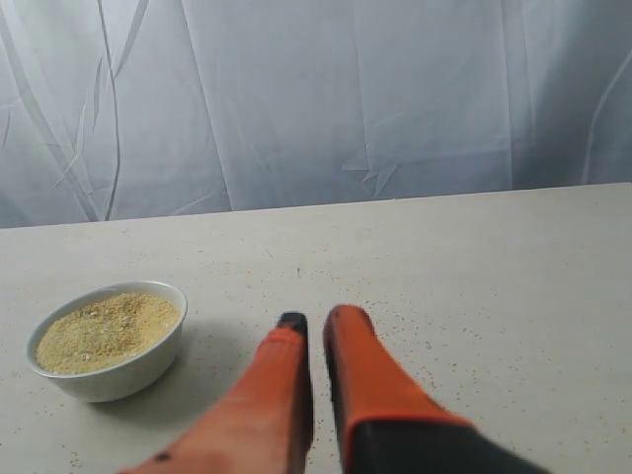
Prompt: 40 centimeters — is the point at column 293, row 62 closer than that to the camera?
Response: no

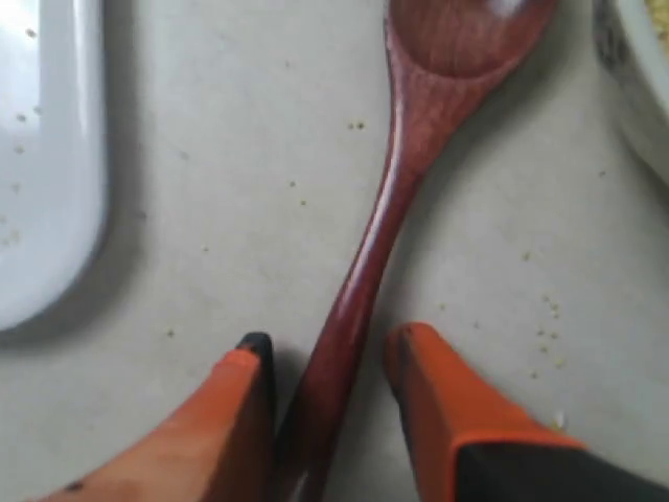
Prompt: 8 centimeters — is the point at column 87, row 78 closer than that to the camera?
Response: no

